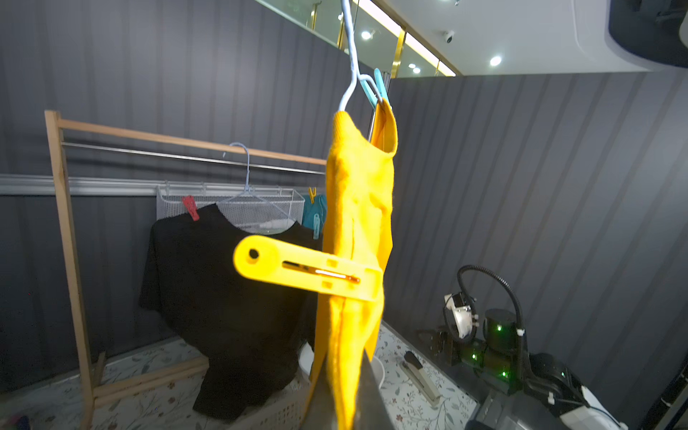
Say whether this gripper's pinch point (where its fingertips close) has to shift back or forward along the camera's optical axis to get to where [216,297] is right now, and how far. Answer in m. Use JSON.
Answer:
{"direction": "forward", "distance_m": 0.510}

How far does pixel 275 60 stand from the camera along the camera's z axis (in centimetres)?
70.6

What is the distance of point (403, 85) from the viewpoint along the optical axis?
95.8 cm

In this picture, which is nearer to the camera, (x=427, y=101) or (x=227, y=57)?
(x=227, y=57)

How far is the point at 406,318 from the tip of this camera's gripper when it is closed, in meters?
1.025

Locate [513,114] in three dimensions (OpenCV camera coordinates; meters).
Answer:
(0.490, -0.271, 0.697)

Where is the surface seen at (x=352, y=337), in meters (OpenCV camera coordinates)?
(0.003, 0.039, 0.081)

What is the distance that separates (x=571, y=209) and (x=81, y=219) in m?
1.184

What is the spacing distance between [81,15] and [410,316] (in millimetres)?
1200

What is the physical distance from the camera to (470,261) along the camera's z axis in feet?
2.672

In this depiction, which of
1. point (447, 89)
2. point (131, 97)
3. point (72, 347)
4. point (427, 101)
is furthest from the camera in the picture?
point (427, 101)

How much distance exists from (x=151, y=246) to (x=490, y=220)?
92.6 cm

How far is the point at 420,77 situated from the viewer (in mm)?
901

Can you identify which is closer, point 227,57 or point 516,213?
point 227,57

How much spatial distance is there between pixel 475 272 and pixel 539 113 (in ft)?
1.553

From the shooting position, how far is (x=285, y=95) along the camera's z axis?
76.1cm

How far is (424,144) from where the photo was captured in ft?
2.985

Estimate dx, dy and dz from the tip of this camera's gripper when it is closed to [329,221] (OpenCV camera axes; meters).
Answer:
(-0.006, -0.047, 0.012)

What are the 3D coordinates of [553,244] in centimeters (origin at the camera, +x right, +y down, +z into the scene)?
(56.9, 7.5, 65.6)

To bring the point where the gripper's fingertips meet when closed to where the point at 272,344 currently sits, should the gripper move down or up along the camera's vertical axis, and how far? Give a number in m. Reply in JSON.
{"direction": "down", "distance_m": 0.290}

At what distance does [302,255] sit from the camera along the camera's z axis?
0.249 feet

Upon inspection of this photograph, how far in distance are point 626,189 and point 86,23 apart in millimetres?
1178

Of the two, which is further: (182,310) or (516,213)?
(516,213)

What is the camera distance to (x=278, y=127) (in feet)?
2.569

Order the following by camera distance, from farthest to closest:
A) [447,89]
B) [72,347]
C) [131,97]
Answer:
[447,89] > [72,347] > [131,97]

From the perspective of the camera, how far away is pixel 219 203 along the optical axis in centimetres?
63.6

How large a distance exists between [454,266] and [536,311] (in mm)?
246
